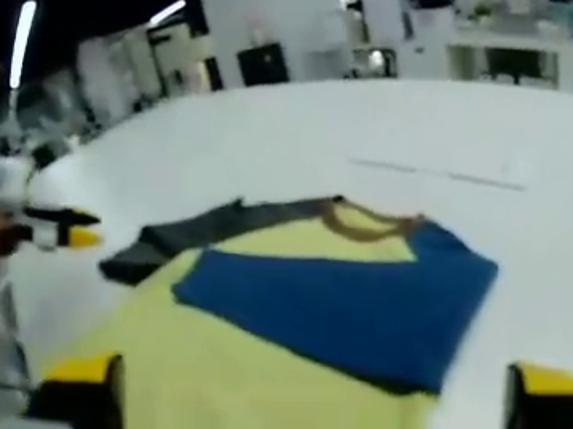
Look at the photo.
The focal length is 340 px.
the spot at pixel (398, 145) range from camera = 0.57 metres
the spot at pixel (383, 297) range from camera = 0.29 metres
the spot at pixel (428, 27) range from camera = 1.92 metres
